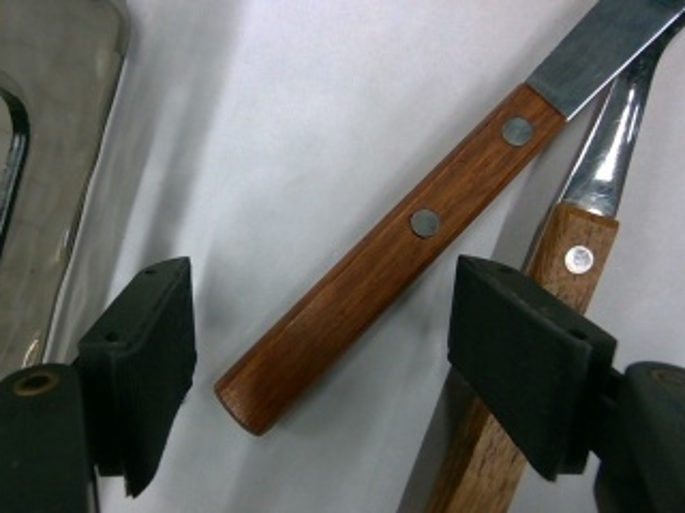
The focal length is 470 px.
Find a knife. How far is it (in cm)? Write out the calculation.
Pixel: (266, 381)
Opposite edges: (431, 174), (473, 216)
Apparent span = sqrt((473 - 431)^2 + (216 - 174)^2) = 59 px
Real span ≈ 1.3 cm
Distance = focal length * real span / apparent span = 470 * 1.3 / 59 = 10.4 cm
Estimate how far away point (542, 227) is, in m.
0.10
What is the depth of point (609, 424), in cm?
6.2
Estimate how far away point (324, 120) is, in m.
0.11
